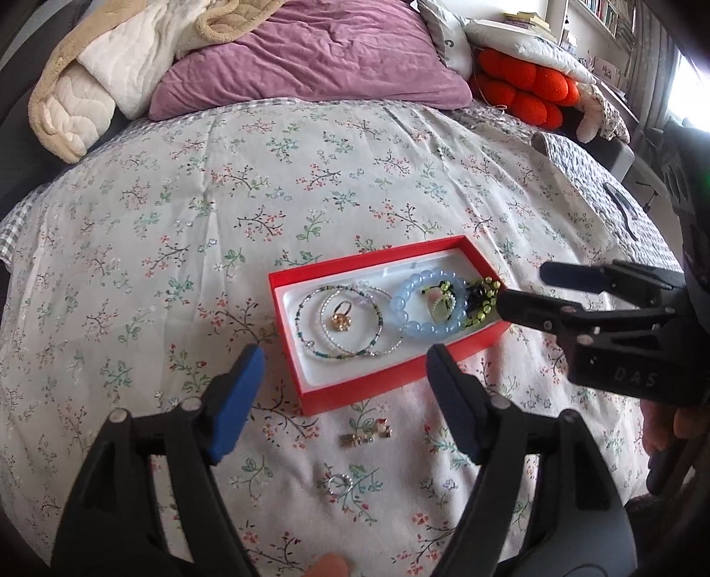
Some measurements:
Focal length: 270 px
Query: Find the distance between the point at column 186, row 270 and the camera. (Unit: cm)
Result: Looks like 24.9 centimetres.
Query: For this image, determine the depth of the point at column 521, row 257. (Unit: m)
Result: 0.300 metres from the camera.
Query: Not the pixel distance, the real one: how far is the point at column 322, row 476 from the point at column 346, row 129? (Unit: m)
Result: Best guess: 0.446 metres.
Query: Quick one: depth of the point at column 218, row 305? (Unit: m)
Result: Close to 0.230 metres.
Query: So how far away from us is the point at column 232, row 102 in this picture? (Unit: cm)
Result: About 47.1 centimetres.
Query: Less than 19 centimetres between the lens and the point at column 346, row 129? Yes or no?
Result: No.
